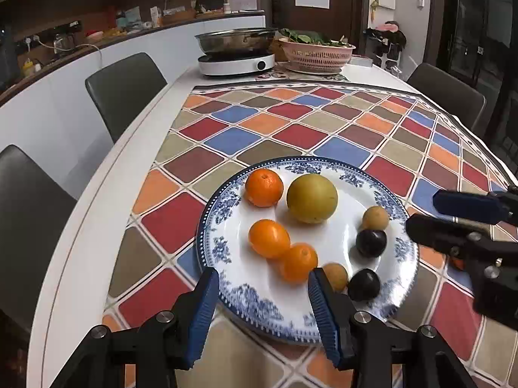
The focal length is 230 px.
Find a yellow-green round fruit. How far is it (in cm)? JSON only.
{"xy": [312, 198], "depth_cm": 20.3}
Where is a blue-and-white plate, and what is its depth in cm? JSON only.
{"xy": [228, 260], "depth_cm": 19.8}
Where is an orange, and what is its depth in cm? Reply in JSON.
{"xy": [298, 263], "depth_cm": 17.1}
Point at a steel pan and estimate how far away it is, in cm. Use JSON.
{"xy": [236, 48], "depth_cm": 54.1}
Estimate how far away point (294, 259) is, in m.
0.173
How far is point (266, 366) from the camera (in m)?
0.145
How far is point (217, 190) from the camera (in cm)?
24.9
